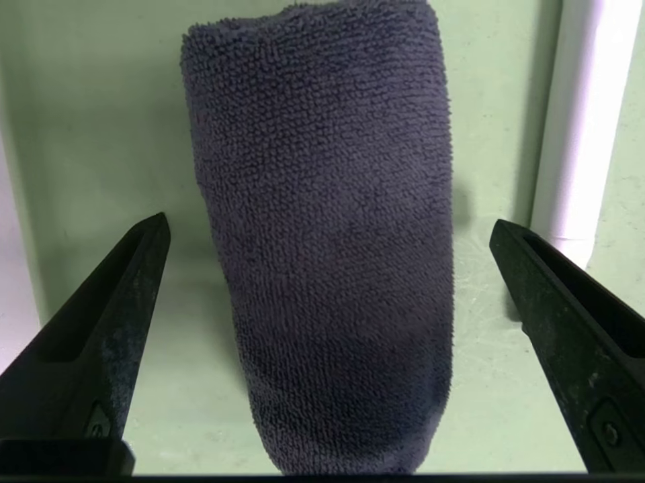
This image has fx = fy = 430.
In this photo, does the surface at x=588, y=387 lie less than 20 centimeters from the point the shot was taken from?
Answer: Yes
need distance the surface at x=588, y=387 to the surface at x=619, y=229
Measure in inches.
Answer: About 3.6 inches
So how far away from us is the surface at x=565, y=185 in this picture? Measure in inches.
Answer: About 5.1 inches
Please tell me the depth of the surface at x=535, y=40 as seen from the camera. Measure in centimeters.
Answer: About 12.9 centimeters
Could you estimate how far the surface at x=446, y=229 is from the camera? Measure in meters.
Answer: About 0.100 meters
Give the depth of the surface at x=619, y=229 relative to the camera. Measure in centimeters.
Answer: About 15.3 centimeters
